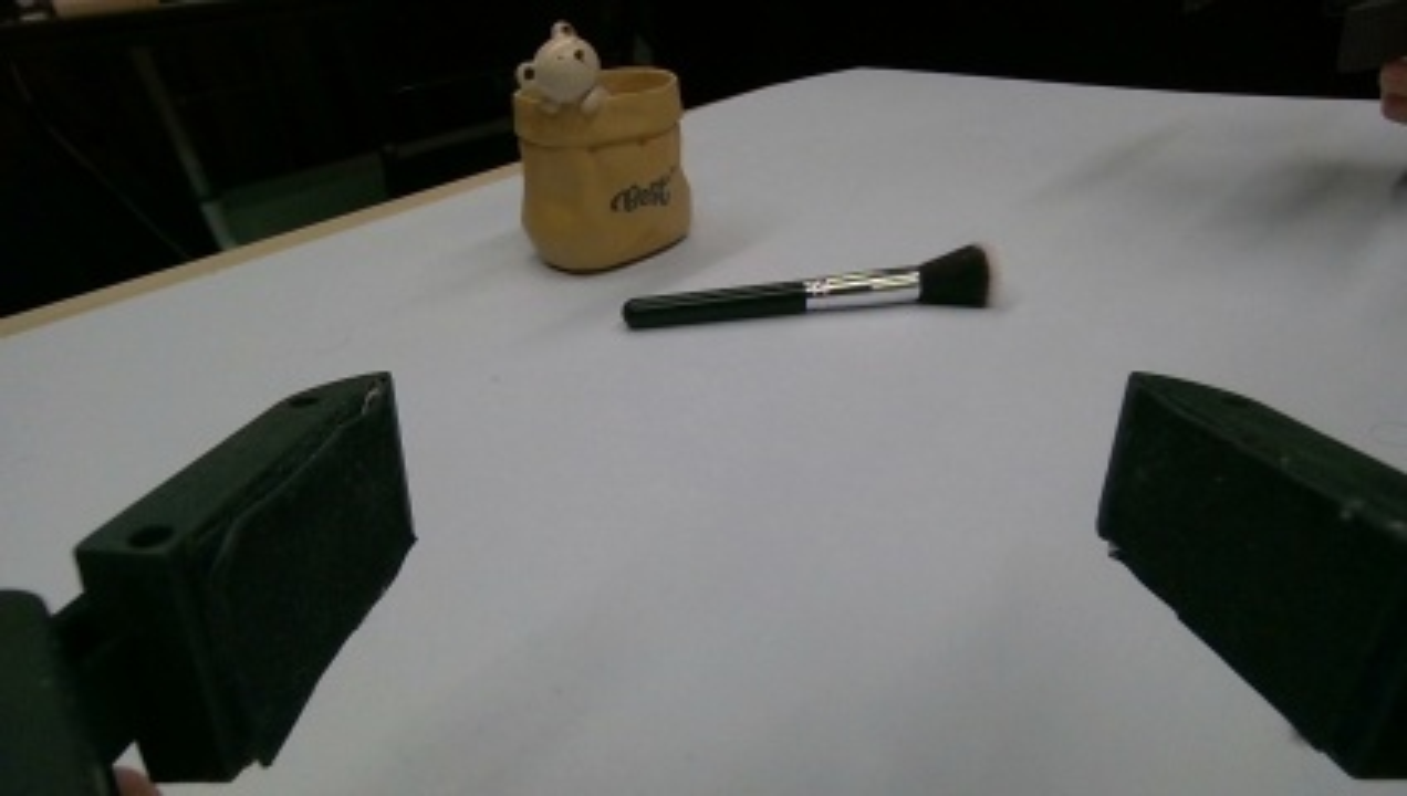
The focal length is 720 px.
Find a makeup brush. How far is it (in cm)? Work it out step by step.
Pixel: (944, 283)
Endpoints: (644, 297), (991, 275)
Size in the image = √((991 − 644)² + (297 − 275)²) = 348 px
Real size ≈ 13.9 cm
Depth = focal length × real size / size in the image = 720 × 13.9 / 348 = 28.8 cm
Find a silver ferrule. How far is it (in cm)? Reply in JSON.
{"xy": [867, 290], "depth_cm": 29.1}
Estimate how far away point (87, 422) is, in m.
0.27
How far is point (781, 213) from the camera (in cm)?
39.4
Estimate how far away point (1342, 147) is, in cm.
41.6
